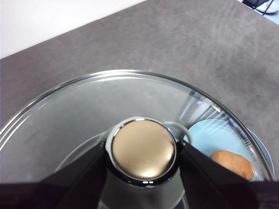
Based on this photo, what's the distance between the surface at (262, 99) and the orange-brown potato located at (233, 163)? Tell me briefly.

Around 26.9 cm, point to point.

The surface at (201, 89) farther than the orange-brown potato located at (233, 163) by? Tell me briefly.

The surface at (201, 89) is farther by 17.5 cm.

how far away is the surface at (140, 138) from the camera in this shot
Tell me briefly.

I'd say 11.0 cm.

need distance the surface at (201, 89) to the surface at (73, 89)
Tell me briefly.

Close to 45.1 cm.

How far into the scene is the surface at (215, 139), counting from the camera? Tell me briefly.

Looks like 48.0 cm.

The surface at (54, 16) or the surface at (30, 147), farther from camera? Tell me briefly.

I think the surface at (54, 16).

How far off is the surface at (73, 89) from whoever took this picture? Tell me briefly.

Looks like 18.9 cm.

What is the depth value of the surface at (262, 99)? Tell me briefly.

The surface at (262, 99) sits about 56.9 cm away.

